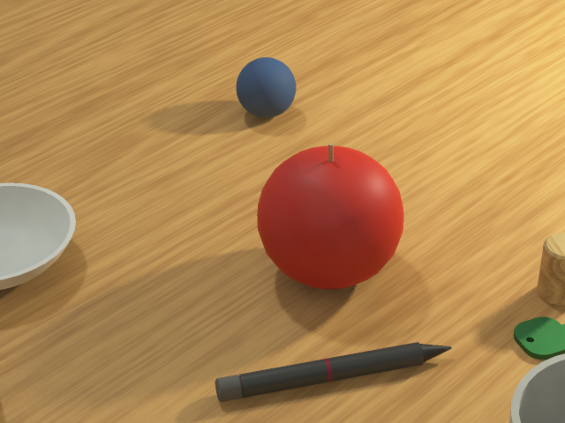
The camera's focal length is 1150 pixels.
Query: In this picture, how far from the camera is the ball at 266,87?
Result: 74 cm
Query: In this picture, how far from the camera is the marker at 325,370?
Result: 56 cm
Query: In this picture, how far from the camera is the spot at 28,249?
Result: 65 cm
